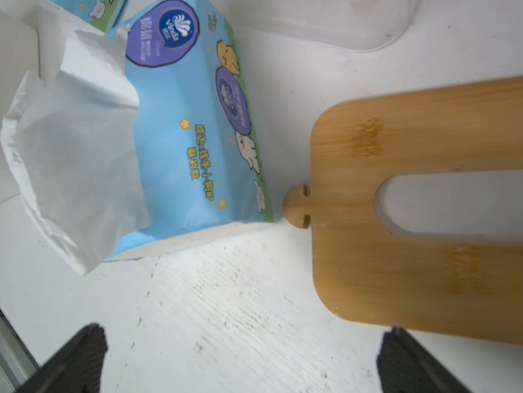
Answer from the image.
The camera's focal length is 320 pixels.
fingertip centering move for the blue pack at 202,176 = left: 0.6 in, up: 0.5 in
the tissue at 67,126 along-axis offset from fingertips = 3.3 in
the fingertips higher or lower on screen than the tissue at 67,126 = lower
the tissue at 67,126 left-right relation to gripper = left
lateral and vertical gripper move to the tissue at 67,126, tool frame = left: 3.3 in, up: 1.2 in
